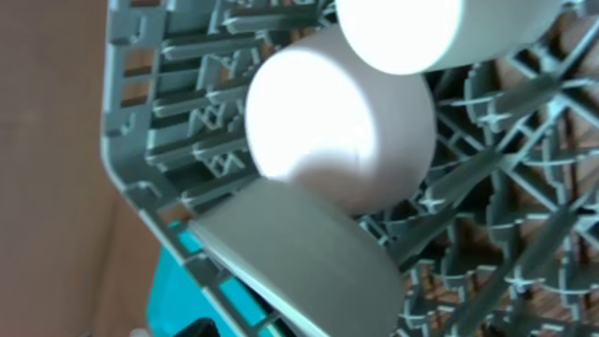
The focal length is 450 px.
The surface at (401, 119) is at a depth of 22.9 centimeters.
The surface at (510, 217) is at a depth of 25.4 centimeters.
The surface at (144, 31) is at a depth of 37.6 centimeters.
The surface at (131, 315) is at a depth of 85.2 centimeters.
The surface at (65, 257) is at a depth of 77.2 centimeters.
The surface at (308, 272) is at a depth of 19.8 centimeters.
